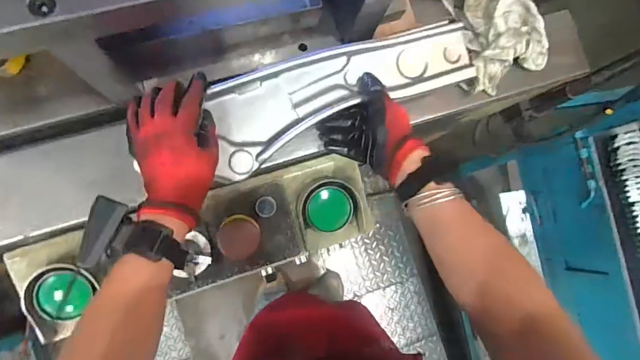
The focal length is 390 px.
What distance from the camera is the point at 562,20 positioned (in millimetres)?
646

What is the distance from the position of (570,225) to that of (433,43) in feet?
1.94

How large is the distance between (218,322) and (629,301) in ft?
3.30

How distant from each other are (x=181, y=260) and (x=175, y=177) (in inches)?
3.39

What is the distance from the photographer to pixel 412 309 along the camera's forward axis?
4.402ft

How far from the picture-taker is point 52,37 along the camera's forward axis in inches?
14.60

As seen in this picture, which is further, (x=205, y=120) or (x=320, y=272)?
(x=320, y=272)

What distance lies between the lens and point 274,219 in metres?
0.58

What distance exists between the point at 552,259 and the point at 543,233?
0.212ft

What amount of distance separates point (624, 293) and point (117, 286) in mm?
881

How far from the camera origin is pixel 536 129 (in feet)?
2.92

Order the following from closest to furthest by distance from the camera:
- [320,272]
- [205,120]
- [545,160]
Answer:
[205,120], [545,160], [320,272]

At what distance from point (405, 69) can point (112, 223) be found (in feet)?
1.28

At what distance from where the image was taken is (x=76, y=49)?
395 mm

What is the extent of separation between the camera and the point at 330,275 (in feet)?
4.10

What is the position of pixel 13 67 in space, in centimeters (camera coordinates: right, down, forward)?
(-36.4, -13.3, 47.6)

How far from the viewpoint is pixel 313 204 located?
24.85 inches

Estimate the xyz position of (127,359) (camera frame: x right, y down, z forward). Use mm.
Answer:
(-167, 156, 336)

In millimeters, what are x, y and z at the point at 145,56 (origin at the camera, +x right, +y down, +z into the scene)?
(-200, -141, 457)

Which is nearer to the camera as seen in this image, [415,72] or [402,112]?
[402,112]

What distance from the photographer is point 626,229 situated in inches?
36.45

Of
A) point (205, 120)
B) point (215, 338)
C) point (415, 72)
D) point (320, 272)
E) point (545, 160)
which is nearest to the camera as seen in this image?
point (205, 120)

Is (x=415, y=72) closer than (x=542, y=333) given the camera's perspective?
No
